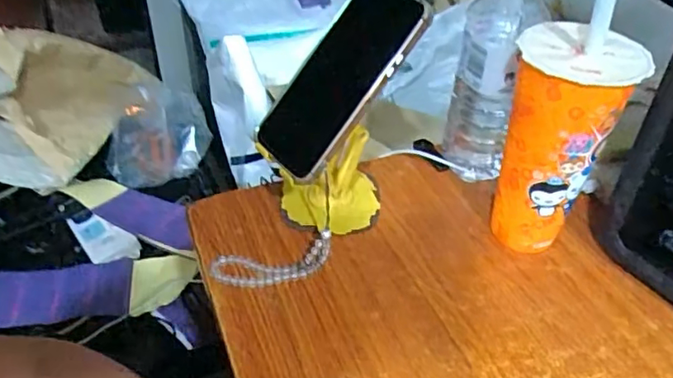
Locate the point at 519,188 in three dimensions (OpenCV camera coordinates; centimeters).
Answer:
(14.6, 0.0, 45.0)

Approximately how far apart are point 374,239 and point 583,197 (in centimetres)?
20.9

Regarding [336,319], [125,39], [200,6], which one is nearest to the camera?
[336,319]

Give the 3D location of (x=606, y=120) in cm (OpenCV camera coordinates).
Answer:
(18.9, -4.8, 39.3)

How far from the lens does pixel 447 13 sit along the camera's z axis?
3.496 ft

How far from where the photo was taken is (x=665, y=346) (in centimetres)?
42.5

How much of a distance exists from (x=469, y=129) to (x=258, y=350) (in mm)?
285

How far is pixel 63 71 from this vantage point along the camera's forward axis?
1.135 m

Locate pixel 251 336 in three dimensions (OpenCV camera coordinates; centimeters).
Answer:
(-6.2, 10.8, 41.8)

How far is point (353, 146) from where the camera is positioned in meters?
0.492

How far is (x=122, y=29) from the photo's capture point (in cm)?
238.3

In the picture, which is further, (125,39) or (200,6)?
(125,39)

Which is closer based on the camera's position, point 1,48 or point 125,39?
point 1,48

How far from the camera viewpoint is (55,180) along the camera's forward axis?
96.2cm

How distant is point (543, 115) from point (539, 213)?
9.4 cm

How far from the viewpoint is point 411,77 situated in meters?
1.144

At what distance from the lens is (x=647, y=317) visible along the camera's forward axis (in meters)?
0.446

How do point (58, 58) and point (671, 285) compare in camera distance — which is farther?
point (58, 58)

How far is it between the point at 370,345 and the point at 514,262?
150 millimetres

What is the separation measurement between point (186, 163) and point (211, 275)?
0.596m

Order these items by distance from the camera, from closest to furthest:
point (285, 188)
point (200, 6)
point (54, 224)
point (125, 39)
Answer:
point (285, 188) < point (54, 224) < point (200, 6) < point (125, 39)

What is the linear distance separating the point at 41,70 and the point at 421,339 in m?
0.971

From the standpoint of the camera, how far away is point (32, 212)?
94.8cm
